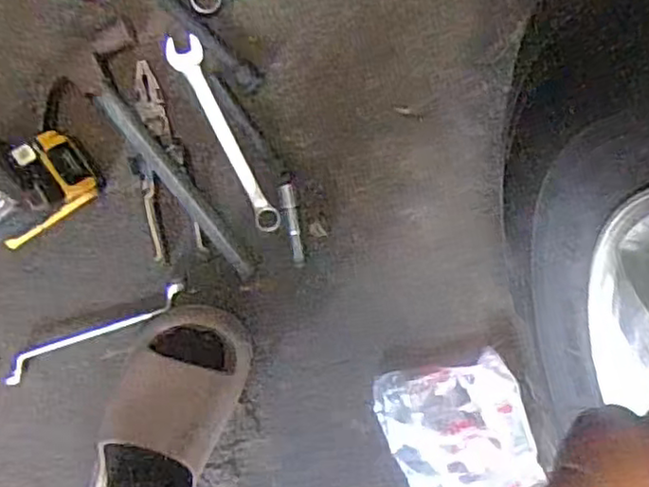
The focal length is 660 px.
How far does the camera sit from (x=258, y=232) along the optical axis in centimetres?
69.0

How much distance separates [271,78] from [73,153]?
0.692 feet

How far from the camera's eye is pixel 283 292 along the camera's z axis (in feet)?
2.294

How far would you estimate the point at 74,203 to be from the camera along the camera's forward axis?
0.626 metres

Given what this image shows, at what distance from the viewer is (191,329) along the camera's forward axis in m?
0.693

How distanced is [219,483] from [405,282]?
30.1 cm

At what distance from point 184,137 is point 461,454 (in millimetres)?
455

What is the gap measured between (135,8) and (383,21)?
0.823 ft

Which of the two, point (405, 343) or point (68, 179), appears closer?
point (68, 179)

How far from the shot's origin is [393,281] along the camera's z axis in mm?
724

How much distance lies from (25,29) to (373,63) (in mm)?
348

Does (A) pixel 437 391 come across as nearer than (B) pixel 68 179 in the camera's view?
No

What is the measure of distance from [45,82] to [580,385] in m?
0.594

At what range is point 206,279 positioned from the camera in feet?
2.258

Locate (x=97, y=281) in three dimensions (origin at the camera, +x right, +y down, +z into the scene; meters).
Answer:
(-0.237, 0.040, 0.688)

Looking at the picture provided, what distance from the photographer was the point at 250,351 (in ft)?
2.300

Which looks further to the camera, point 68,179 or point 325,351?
point 325,351

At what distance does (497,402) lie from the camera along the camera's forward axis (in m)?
0.722

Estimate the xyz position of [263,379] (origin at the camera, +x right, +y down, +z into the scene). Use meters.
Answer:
(-0.066, 0.147, 0.711)

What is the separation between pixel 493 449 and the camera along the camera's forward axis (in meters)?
0.727

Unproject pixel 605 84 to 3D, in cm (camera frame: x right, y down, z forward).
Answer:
(17.1, -9.7, 39.8)
